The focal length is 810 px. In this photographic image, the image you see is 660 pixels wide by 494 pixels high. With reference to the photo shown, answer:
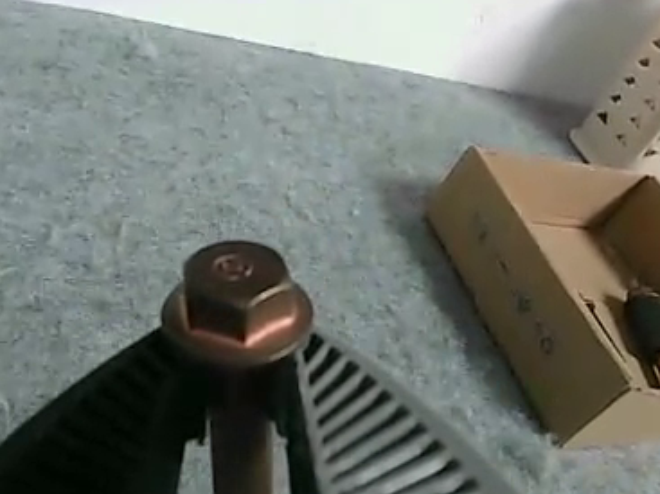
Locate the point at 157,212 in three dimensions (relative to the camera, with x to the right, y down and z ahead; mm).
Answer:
(-79, -16, 367)

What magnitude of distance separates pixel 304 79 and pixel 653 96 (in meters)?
0.26

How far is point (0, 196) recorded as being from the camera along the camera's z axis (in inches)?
13.00

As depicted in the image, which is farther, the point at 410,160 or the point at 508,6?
the point at 508,6

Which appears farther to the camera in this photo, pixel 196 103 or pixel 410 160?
pixel 410 160

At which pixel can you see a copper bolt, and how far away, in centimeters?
(240, 369), 11.3 centimeters

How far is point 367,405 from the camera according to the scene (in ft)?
0.35

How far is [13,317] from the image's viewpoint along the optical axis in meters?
0.29

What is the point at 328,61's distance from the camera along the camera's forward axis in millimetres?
552

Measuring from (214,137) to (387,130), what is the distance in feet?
0.45

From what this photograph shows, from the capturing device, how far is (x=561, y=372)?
14.75 inches

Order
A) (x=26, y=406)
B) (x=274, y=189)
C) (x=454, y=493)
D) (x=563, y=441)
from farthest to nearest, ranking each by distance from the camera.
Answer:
1. (x=274, y=189)
2. (x=563, y=441)
3. (x=26, y=406)
4. (x=454, y=493)

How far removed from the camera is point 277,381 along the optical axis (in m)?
0.12

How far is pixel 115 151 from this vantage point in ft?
1.26

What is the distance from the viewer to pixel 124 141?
0.39 m

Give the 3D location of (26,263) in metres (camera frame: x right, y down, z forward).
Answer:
(-0.119, 0.007, 0.312)

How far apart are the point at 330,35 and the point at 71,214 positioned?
10.59 inches

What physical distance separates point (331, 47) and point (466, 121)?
11.1cm
